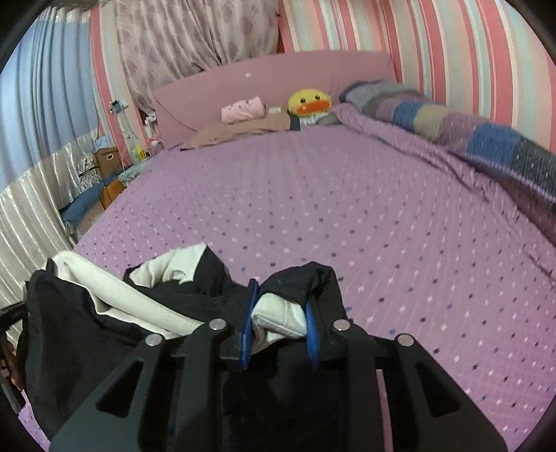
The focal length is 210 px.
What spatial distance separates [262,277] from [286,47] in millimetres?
1703

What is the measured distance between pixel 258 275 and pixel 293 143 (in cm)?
74.1

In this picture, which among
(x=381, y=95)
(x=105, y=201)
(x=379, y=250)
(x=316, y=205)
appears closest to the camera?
(x=379, y=250)

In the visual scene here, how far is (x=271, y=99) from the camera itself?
1.33 m

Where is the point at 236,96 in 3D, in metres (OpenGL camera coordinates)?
(-0.302, 0.958, -1.323)

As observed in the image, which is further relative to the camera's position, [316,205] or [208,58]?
[208,58]

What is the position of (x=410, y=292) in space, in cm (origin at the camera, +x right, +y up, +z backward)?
(19.2, -9.2, -25.8)

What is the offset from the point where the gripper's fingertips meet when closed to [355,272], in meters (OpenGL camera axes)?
(0.117, -0.030, -0.180)

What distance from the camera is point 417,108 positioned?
0.64 meters

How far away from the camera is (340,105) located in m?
1.16

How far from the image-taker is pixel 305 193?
20.58 inches

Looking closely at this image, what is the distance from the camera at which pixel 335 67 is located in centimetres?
119.5

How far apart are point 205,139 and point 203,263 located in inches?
44.91

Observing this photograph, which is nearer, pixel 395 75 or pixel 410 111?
pixel 410 111

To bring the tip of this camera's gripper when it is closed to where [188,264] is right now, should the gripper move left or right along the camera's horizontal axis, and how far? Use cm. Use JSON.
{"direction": "left", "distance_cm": 14.5}

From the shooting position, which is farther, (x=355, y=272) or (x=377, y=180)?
(x=377, y=180)

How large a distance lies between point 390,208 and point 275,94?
130.2 cm

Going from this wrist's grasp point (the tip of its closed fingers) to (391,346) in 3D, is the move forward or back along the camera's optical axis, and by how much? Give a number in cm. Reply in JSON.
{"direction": "back", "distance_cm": 6.1}

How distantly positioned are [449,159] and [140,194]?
1.15 m

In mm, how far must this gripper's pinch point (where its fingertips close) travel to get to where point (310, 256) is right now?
229

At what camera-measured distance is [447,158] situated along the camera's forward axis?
481 millimetres

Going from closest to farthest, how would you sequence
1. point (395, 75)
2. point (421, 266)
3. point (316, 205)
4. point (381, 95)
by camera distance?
point (421, 266), point (316, 205), point (381, 95), point (395, 75)

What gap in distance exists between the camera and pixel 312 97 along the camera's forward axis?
1.21m

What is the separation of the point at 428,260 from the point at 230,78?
1.62 meters

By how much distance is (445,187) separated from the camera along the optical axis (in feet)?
1.45

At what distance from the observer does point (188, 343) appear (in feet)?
0.22

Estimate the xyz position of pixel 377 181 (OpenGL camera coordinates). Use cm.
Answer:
(26.5, 12.8, -52.1)
